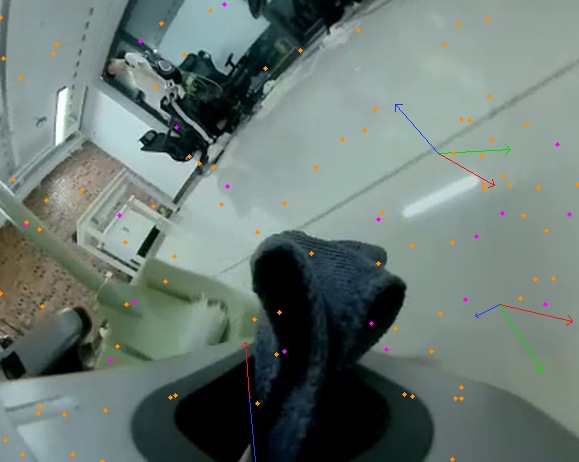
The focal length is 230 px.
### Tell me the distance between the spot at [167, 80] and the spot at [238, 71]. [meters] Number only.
0.84

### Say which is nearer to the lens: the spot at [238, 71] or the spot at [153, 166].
spot at [238, 71]

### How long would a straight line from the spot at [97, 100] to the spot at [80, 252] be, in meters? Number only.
2.65

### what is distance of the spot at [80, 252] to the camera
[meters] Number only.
2.94

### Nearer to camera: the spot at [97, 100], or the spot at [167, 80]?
spot at [167, 80]

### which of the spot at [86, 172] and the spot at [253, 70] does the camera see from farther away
spot at [86, 172]

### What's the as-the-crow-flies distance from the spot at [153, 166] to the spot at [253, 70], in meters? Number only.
2.62

